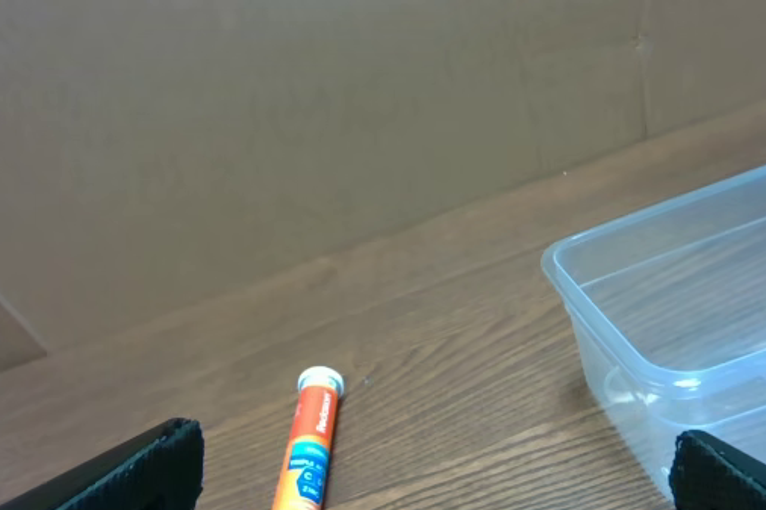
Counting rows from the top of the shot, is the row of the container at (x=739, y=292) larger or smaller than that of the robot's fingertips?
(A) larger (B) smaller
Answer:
(B)
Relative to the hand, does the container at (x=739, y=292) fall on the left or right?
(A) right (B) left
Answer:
(A)
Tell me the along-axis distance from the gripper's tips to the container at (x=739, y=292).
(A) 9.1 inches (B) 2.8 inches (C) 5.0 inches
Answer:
(A)
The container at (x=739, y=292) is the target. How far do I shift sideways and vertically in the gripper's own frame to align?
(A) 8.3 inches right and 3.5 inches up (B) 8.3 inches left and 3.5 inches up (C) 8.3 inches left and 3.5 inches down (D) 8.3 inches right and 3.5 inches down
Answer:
(D)
